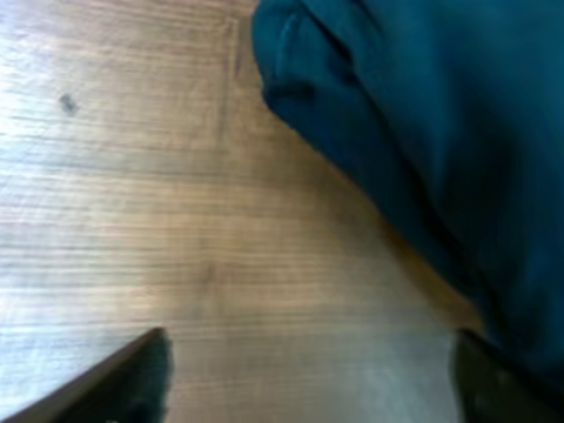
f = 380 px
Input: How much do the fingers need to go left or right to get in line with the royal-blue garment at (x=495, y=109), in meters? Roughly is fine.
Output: 0.06 meters to the right.
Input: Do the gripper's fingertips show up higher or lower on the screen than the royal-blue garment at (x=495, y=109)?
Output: Lower.
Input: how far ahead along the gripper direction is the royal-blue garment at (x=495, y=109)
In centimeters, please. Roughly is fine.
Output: ~5 centimeters.
